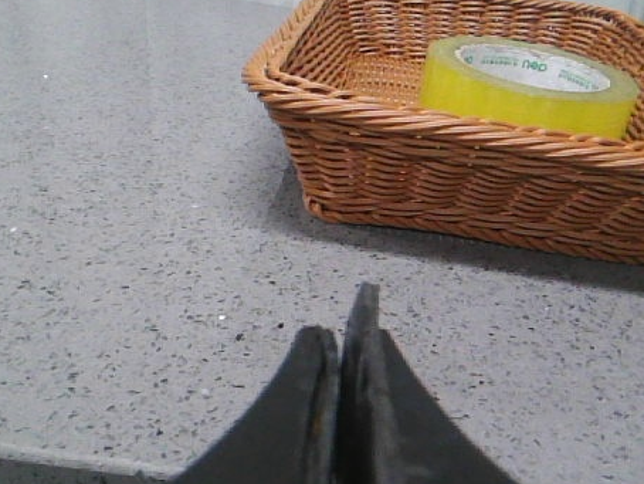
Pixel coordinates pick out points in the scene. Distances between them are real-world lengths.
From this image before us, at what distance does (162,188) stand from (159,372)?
0.131 m

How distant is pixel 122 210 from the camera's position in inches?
12.16

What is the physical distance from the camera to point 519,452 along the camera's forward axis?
0.208 meters

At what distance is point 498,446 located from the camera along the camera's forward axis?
20.9cm

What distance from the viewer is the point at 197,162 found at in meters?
0.363

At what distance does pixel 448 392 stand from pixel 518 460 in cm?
3.1

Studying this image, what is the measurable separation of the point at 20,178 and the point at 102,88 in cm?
13.6

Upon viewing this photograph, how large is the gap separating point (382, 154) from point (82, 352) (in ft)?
0.434

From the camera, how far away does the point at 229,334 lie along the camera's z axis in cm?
24.1

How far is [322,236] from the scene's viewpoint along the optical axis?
1.012 ft

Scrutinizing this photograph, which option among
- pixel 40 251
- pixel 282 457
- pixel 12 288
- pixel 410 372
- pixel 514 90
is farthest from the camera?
pixel 514 90

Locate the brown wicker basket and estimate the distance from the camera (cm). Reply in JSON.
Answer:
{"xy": [492, 182], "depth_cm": 28.0}

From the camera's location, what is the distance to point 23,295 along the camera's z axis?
9.79 inches

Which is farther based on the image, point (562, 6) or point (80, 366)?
point (562, 6)

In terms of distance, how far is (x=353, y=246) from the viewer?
0.304 meters

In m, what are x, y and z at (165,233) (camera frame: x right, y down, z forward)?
(-0.066, -0.004, 0.296)

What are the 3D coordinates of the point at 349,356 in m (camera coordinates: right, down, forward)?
(0.005, 0.019, 0.113)

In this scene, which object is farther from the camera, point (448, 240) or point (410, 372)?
point (448, 240)
